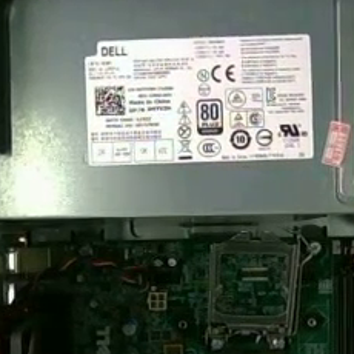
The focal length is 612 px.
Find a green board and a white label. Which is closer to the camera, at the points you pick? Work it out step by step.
Green board: at (143, 345), depth ≈ 35.5 cm
White label: at (173, 100), depth ≈ 21.0 cm
Depths: 21.0 < 35.5
Closer: white label
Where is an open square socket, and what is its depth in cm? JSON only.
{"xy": [250, 277], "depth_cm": 35.3}
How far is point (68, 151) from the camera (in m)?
0.21
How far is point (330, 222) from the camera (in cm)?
36.6
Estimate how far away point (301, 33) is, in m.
0.21
